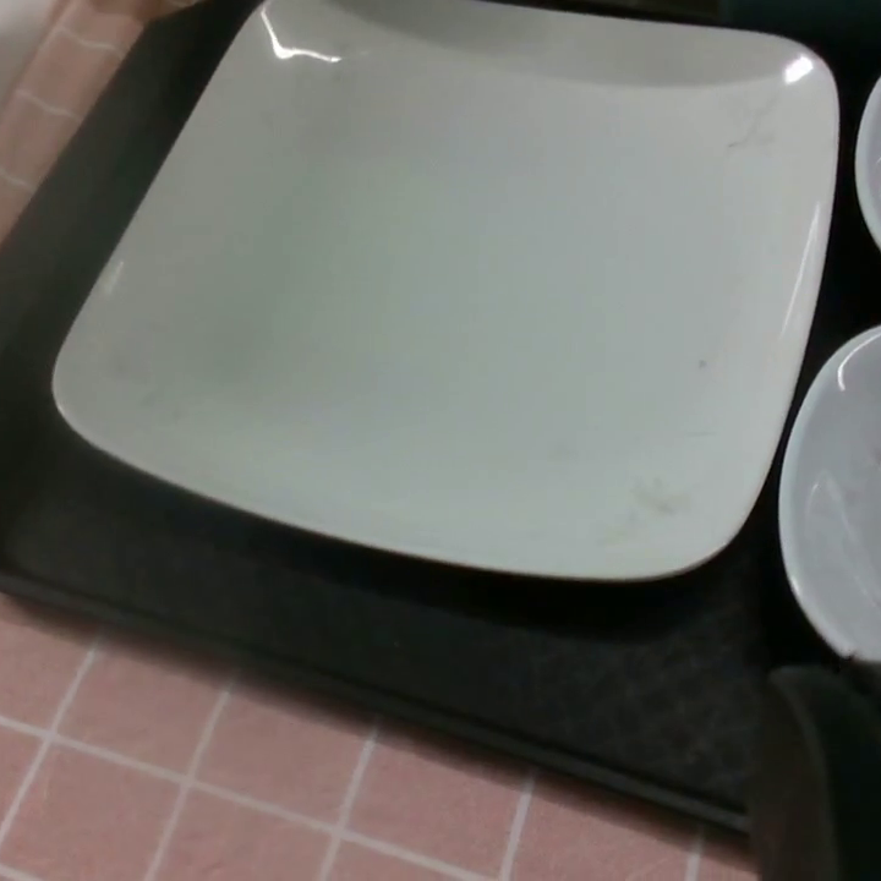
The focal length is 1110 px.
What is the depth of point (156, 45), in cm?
47.5
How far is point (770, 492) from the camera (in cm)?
35.3
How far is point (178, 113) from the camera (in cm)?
45.3
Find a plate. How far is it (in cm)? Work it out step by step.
Pixel: (439, 334)
Opposite edges: (135, 218), (807, 333)
Apparent span = √((807 - 135)² + (333 - 218)²) = 682 px
True span ≈ 24.9 cm
Distance = focal length · true span / apparent span = 1110 · 24.9 / 682 = 40.5 cm
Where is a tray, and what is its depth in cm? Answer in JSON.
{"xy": [602, 687], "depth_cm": 32.8}
